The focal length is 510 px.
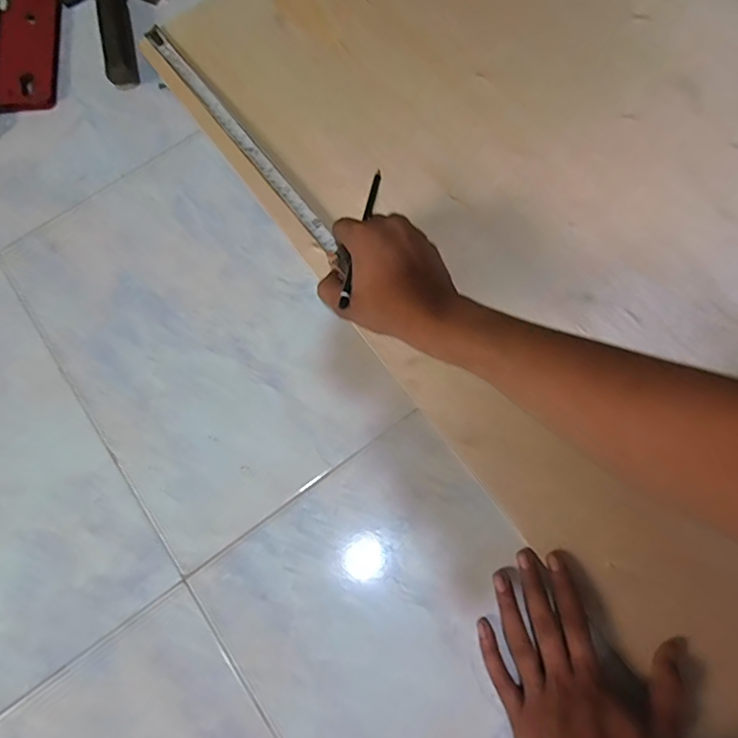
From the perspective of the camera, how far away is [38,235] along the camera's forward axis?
0.528 metres

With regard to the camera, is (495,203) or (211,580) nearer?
(211,580)

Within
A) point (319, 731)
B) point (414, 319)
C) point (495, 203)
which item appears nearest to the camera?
point (414, 319)

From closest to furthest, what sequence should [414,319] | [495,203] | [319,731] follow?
[414,319], [319,731], [495,203]

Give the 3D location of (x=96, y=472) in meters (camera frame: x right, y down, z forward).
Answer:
(-0.260, 0.098, 0.478)

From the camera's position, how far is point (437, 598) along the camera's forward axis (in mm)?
468

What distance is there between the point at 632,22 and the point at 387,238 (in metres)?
0.444

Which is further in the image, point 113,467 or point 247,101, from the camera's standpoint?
point 247,101

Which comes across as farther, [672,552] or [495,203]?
[495,203]

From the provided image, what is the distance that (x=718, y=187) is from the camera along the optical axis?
1.785 feet

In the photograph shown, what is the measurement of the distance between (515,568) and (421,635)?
0.338 feet

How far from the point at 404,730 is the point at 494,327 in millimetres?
352

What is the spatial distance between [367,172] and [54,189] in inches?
13.47

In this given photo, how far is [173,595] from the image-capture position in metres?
0.461

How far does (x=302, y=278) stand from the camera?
1.708 ft

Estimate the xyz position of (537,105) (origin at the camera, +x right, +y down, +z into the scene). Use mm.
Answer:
(186, -291, 559)

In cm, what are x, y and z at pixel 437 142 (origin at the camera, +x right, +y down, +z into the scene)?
(7.3, -24.5, 54.4)

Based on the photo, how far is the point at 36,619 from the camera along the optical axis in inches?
17.70

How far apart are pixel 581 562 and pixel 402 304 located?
283mm

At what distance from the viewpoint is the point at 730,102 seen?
22.00 inches

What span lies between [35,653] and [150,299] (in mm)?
337

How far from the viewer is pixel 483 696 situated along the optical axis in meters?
0.448

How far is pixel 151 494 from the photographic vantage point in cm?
47.7
